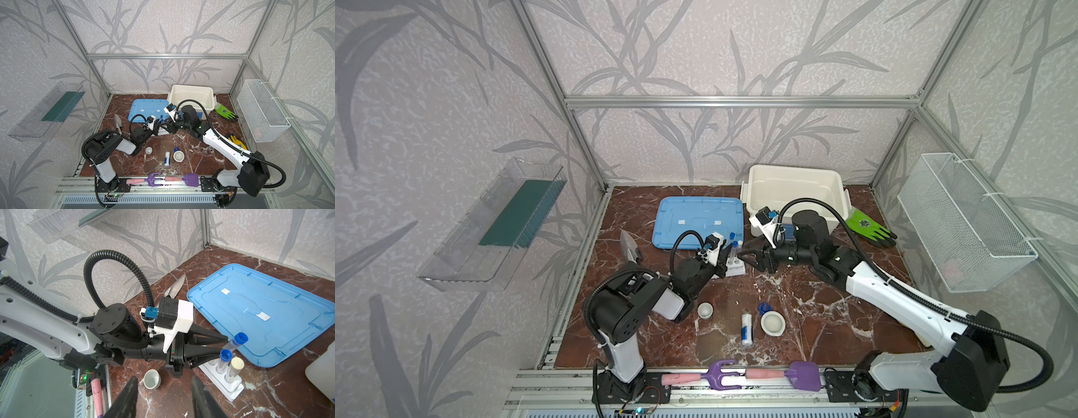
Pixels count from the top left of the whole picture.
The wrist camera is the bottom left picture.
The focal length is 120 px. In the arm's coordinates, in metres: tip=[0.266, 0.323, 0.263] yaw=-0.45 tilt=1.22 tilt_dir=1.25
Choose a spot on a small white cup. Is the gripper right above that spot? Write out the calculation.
Small white cup: pixel (152, 378)
Spot straight below the gripper: (200, 410)
Offset right in the picture ≈ -0.114 m
Offset up in the picture ≈ 0.068 m
Picture right, in the arm's axes = (cos(yaw), sin(yaw)) = (cos(-0.45), sin(-0.45)) = (0.900, -0.435)
Picture up, in the arm's axes = (-sin(yaw), cos(yaw)) = (0.435, 0.900)
Move = offset right * picture right + offset up * picture up = -0.114 * (0.900, -0.435) + 0.068 * (0.435, 0.900) = (-0.073, 0.111) m
Goal = tip + move = (0.266, 0.323) + (-0.073, 0.111) = (0.193, 0.434) m
Length of the move = sqrt((-0.073)^2 + 0.111^2) = 0.133 m
Lined up (within 0.02 m)? 0.133 >= 0.02, so no
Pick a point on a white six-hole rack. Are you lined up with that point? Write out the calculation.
White six-hole rack: pixel (230, 391)
Spot straight below the gripper: (200, 410)
Offset right in the picture ≈ 0.071 m
Offset up in the picture ≈ 0.022 m
Picture right, in the arm's axes = (cos(yaw), sin(yaw)) = (cos(-0.45), sin(-0.45)) = (0.900, -0.435)
Picture up, in the arm's axes = (-sin(yaw), cos(yaw)) = (0.435, 0.900)
Move = offset right * picture right + offset up * picture up = 0.071 * (0.900, -0.435) + 0.022 * (0.435, 0.900) = (0.073, -0.011) m
Goal = tip + move = (0.266, 0.323) + (0.073, -0.011) = (0.339, 0.312) m
Length of the move = sqrt(0.073^2 + (-0.011)^2) = 0.074 m
Lined up (within 0.02 m)? 0.074 >= 0.02, so no
